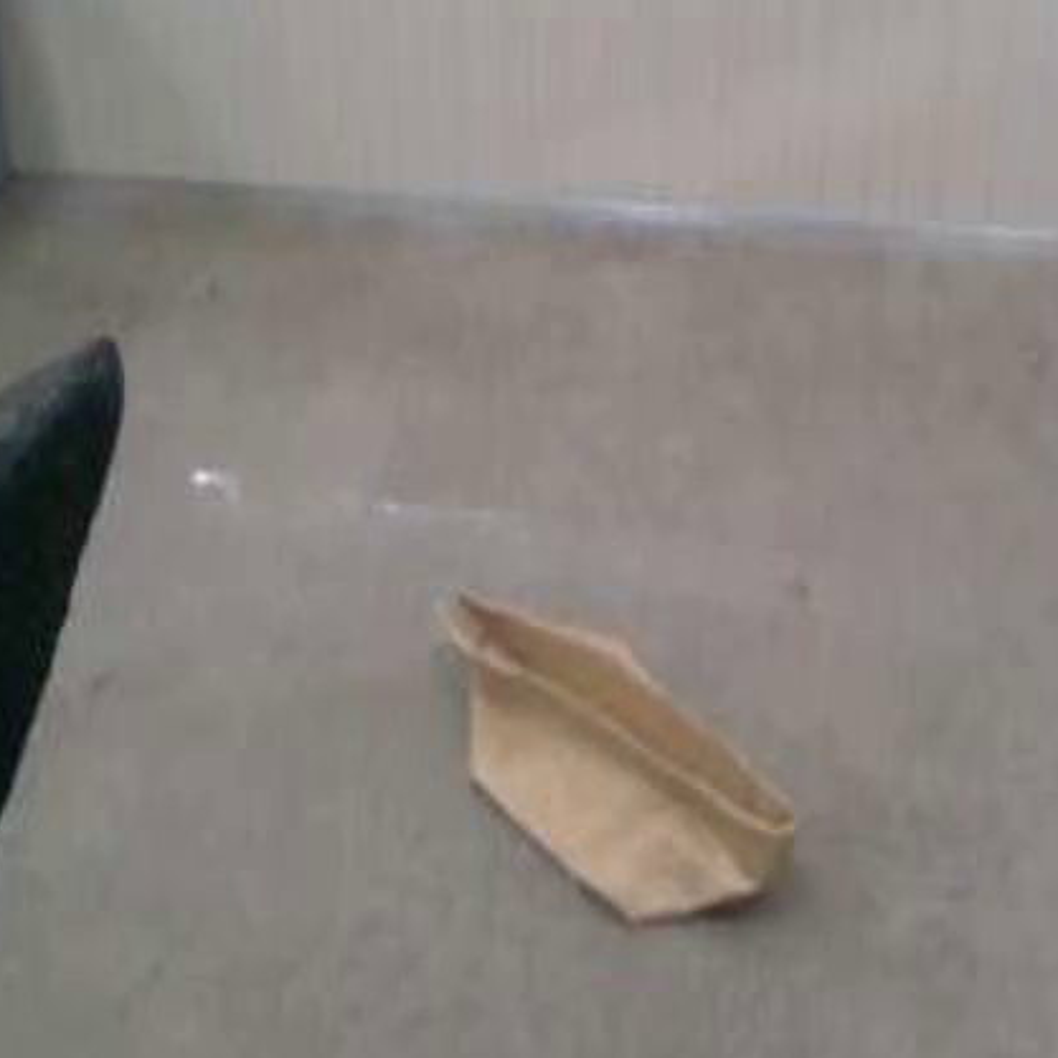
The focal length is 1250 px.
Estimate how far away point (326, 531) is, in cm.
77.8
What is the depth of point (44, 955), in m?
0.530
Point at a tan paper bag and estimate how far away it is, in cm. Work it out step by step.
Location: (666, 823)
Edges: (441, 612), (743, 899)
Apparent span = sqrt((743 - 441)^2 + (899 - 612)^2) = 417 px
Real span ≈ 20.3 cm
Depth = focal length * real span / apparent span = 1250 * 20.3 / 417 = 60.9 cm
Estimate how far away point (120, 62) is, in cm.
121.2
